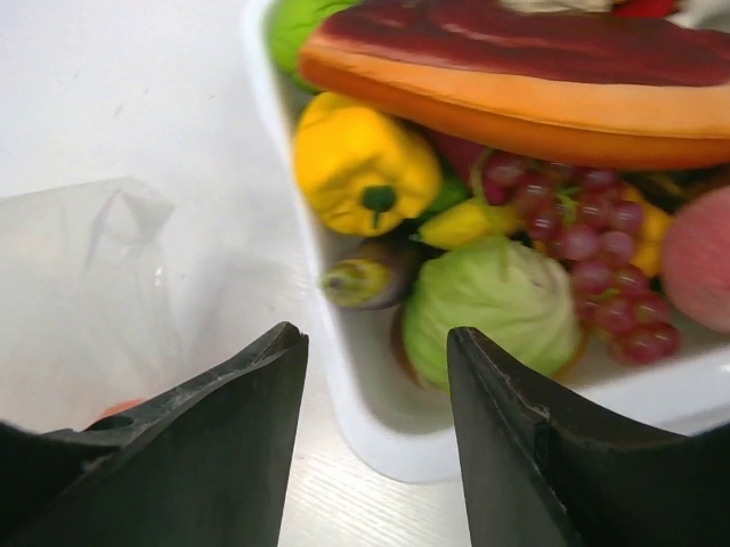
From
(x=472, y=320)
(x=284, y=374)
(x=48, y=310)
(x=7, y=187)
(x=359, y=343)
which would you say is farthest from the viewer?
(x=7, y=187)

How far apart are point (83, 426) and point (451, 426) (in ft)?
1.181

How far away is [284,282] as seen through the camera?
0.427m

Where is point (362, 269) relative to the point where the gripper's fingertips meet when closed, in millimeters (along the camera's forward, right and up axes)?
(73, -4, 19)

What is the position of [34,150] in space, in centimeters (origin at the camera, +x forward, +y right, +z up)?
(51.9, -34.3, 12.8)

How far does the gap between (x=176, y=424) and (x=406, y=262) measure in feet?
0.701

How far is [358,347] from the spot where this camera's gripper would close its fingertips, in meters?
0.122

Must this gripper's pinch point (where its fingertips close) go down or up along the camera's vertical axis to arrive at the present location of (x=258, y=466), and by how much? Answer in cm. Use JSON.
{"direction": "down", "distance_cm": 2.0}

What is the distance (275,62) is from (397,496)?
317 mm

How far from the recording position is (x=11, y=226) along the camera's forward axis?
1.658ft

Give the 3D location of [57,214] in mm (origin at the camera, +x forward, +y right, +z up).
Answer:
(496, -304, 58)

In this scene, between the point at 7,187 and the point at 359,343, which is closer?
the point at 359,343

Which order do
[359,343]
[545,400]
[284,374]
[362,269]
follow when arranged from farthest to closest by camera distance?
[359,343] > [362,269] > [284,374] > [545,400]

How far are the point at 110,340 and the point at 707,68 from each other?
48.3 cm

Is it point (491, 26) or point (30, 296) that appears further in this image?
point (30, 296)

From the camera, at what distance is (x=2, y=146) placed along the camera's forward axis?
1.739ft

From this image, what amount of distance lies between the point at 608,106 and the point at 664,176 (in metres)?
0.106

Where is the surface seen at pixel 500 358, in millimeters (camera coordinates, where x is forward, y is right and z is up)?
(109, 30, -19)

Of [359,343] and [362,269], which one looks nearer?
[362,269]

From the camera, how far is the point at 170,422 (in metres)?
0.073

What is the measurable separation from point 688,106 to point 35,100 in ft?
1.971

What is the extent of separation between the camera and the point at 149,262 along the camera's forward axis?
461 millimetres

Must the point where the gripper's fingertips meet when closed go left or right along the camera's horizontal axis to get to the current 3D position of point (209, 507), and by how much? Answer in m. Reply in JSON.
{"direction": "left", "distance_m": 0.025}

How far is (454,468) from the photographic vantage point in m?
0.231

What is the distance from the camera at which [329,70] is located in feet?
0.778

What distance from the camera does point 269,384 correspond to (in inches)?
4.15

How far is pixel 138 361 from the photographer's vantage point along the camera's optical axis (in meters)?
0.444
